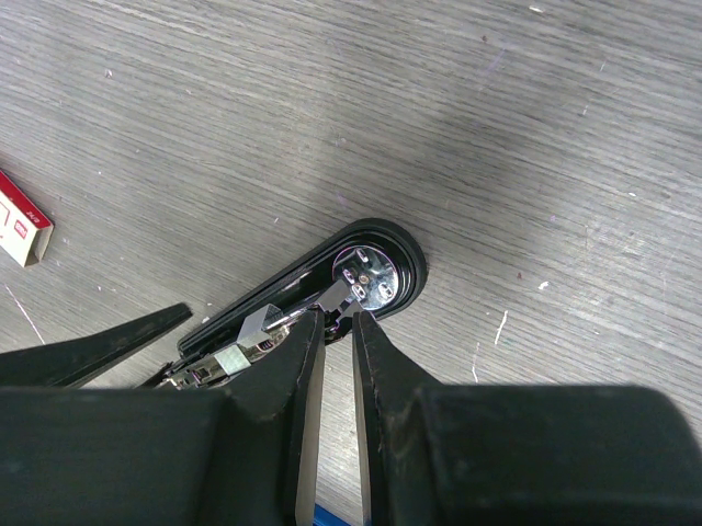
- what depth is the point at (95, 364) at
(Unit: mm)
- 122 mm
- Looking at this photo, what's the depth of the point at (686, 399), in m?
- 0.156 m
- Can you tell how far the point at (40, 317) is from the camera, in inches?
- 12.1 in
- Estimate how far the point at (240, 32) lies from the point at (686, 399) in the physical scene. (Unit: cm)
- 21.6 cm
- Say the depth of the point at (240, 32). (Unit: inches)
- 6.5 in
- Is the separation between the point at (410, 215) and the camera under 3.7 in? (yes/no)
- No
